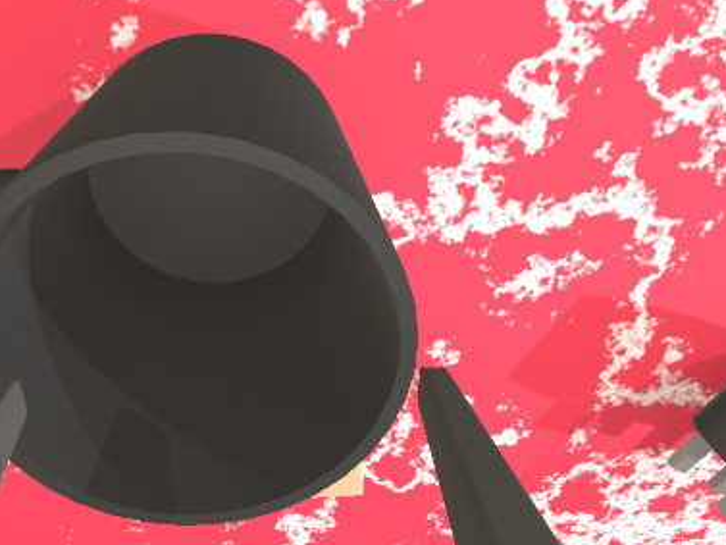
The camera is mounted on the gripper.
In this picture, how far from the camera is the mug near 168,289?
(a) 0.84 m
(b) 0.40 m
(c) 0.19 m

(c) 0.19 m

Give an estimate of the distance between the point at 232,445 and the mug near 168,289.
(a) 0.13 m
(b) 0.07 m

(b) 0.07 m

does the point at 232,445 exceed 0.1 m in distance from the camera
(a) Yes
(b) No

(a) Yes

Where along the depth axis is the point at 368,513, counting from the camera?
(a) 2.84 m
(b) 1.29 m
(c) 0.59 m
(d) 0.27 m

(d) 0.27 m

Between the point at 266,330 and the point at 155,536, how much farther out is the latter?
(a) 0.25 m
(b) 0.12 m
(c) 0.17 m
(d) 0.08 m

(d) 0.08 m

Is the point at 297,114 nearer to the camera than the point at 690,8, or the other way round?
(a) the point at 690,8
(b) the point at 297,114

(b) the point at 297,114

